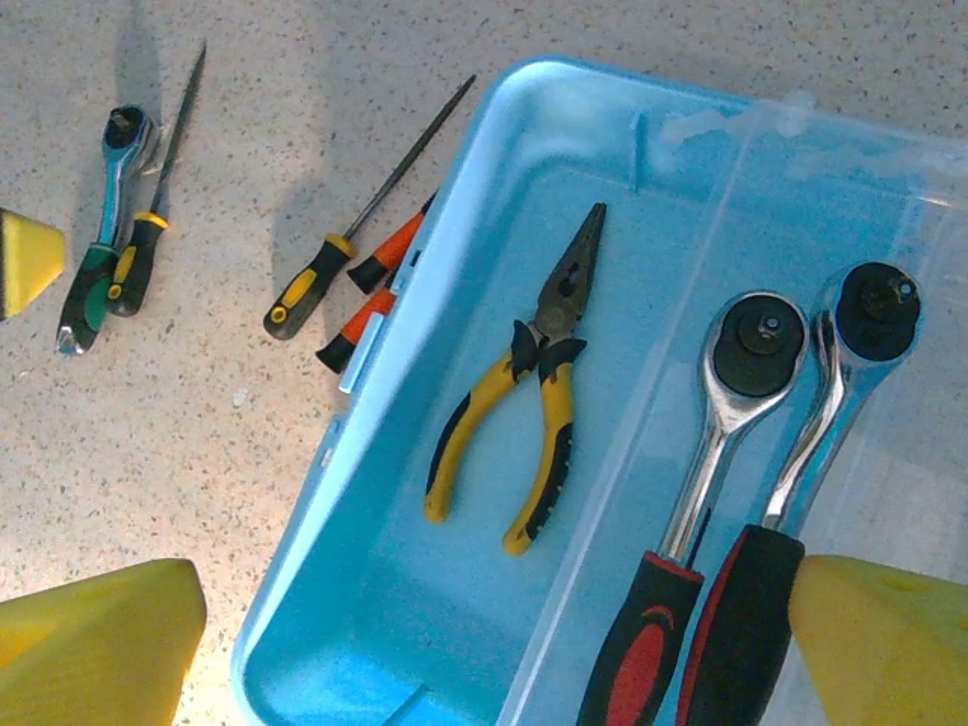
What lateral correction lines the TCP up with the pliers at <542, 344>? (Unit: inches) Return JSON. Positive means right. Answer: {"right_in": 0.9}
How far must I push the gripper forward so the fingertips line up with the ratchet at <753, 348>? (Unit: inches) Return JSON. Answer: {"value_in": 3.4}
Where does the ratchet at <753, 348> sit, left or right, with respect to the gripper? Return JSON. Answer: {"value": "right"}
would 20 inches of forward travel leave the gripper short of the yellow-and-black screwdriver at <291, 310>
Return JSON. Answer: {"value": false}
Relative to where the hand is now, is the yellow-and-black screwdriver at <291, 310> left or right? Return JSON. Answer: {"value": "left"}
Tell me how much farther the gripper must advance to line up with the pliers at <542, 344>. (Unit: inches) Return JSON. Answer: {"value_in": 6.9}
